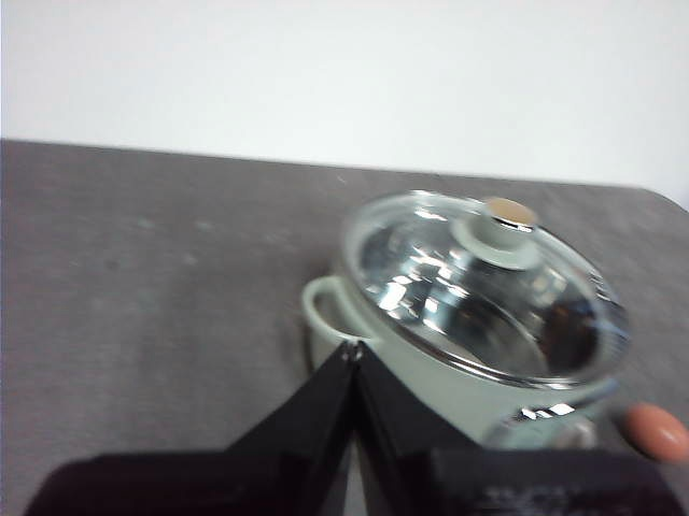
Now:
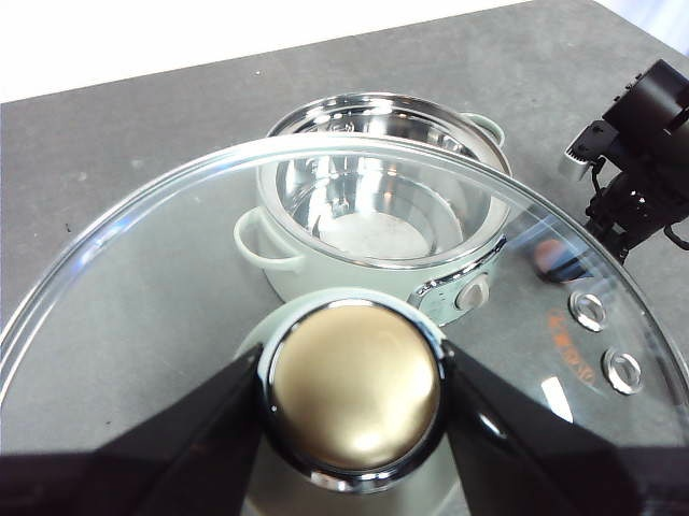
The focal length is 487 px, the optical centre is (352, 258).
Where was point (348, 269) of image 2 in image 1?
[427, 365]
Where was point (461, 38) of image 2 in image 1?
[538, 198]
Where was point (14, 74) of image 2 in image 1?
[115, 122]
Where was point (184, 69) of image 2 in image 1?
[271, 161]
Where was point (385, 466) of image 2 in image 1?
out of view
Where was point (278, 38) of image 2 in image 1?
[365, 157]
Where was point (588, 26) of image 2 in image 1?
[664, 218]
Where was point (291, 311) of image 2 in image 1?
moved
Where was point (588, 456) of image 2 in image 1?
on the gripper
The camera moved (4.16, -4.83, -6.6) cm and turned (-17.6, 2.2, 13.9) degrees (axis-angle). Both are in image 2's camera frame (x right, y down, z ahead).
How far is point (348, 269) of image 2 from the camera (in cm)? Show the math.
Same point in image 1: (427, 365)
Lens distortion: small
Without the rotation = (427, 365) rotated by (17.6, -2.2, -13.9) degrees = (412, 196)
Shift in y = 196 - 269 = -73 px
Pixels from centre = 196 - 258 = -62 px
Depth = (focal length × move down - pixels from centre × move ahead) / shift = (487 × (-4.83) - (-62) × (-6.6)) / (-73) = (-2352.21 - 409.2) / (-73) = -2761.41 / (-73) = 37.8 cm
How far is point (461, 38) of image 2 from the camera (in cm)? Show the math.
Same point in image 1: (538, 198)
Lens distortion: small
Without the rotation = (538, 198) rotated by (17.6, -2.2, -13.9) degrees = (495, -9)
Shift in y = -9 - 38 = -47 px
Pixels from centre = -9 - 258 = -267 px
Depth = (focal length × move down - pixels from centre × move ahead) / shift = (487 × (-4.83) - (-267) × (-6.6)) / (-47) = (-2352.21 - 1762.2) / (-47) = -4114.41 / (-47) = 87.5 cm
